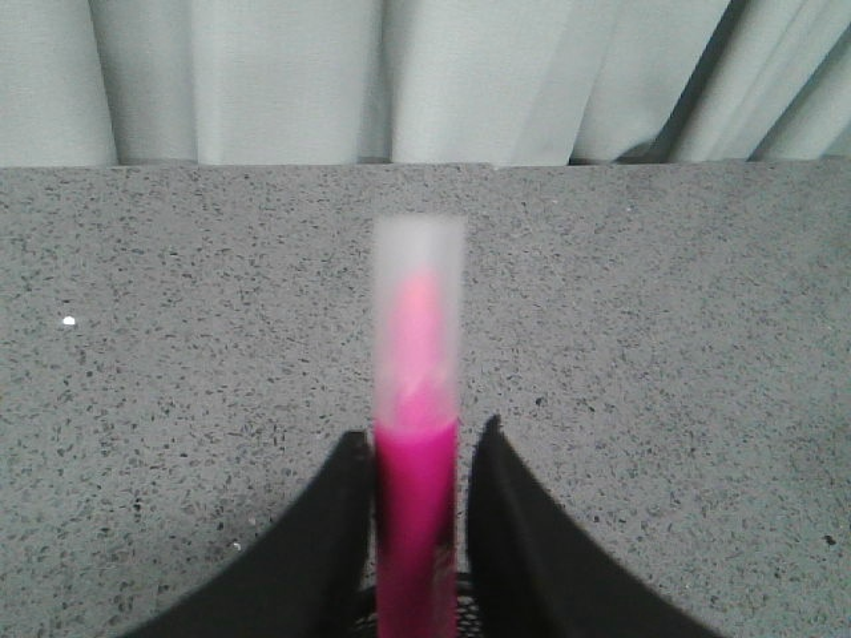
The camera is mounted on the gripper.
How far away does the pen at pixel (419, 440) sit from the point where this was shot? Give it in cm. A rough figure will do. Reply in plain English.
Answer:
Depth: 10 centimetres.
